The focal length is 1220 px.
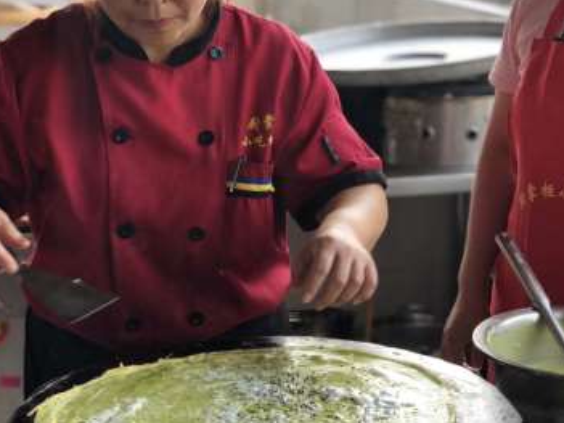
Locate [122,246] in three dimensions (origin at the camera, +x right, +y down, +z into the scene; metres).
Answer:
(-0.20, 0.04, 1.55)

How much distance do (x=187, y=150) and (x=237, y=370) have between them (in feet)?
1.03

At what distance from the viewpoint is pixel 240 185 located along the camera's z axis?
1593mm

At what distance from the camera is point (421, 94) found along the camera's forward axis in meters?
2.98

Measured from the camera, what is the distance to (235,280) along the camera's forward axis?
5.20 feet

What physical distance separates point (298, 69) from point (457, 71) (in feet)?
4.49

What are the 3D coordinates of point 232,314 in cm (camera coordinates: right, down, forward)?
(-6, 13, 158)

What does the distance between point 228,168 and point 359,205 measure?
181mm

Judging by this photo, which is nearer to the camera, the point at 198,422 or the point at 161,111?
the point at 198,422

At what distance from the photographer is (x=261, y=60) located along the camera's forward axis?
5.31 ft

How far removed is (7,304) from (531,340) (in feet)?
6.23

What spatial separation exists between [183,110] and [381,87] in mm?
1507

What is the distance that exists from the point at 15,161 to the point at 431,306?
230 cm

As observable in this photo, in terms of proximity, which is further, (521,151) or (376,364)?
(521,151)

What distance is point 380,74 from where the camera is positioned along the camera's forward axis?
9.53ft

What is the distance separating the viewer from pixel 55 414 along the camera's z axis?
4.15 ft

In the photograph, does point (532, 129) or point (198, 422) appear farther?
point (532, 129)

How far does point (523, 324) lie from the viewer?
1.47 metres

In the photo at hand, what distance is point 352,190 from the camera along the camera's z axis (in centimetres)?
157

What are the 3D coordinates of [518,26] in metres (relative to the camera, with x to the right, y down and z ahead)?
(0.37, -0.29, 1.88)

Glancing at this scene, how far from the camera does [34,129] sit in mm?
1569
